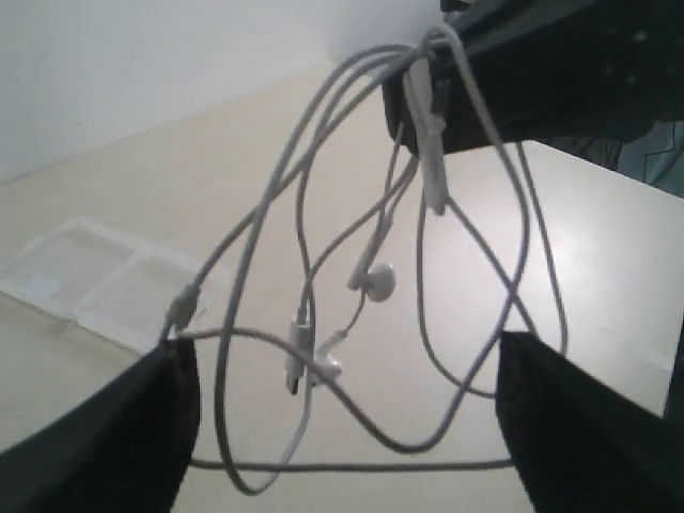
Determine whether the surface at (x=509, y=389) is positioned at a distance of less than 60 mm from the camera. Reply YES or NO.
NO
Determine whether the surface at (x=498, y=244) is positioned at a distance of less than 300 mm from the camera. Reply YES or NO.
NO
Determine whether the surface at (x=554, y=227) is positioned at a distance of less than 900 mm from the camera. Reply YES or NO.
YES
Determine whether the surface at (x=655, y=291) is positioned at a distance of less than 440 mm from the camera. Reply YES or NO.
NO
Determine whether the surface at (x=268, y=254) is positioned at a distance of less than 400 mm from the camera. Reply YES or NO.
NO
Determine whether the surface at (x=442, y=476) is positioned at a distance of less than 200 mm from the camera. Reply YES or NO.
NO
